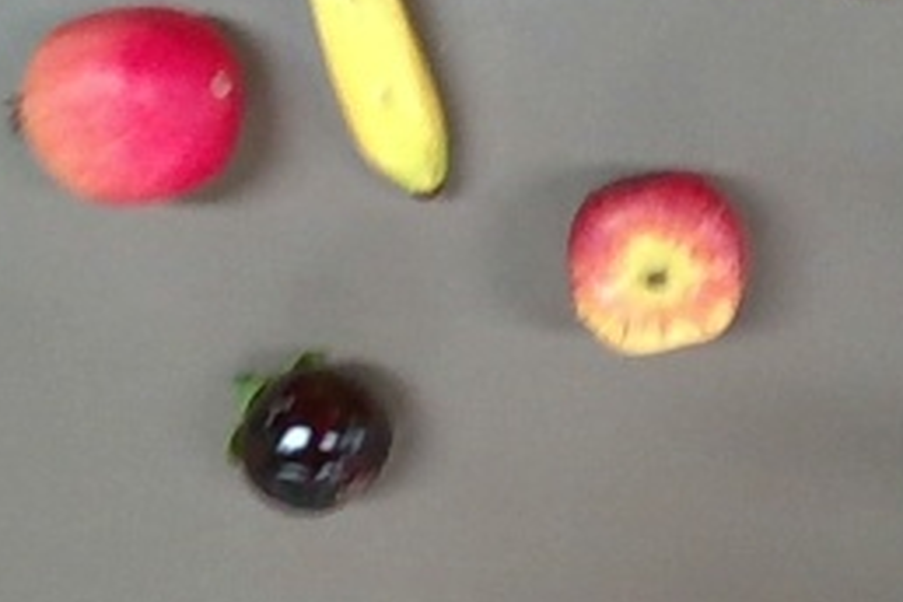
Prompt: If someone accidentally deleted half the image and the small dark round fruit at [316, 421] survived, which half went, right or left?
Response: right

Prompt: Cropping steadily from the right border, which object starts losing pixels first: the smooth red fruit at [127, 106] or the small dark round fruit at [316, 421]?
Response: the small dark round fruit

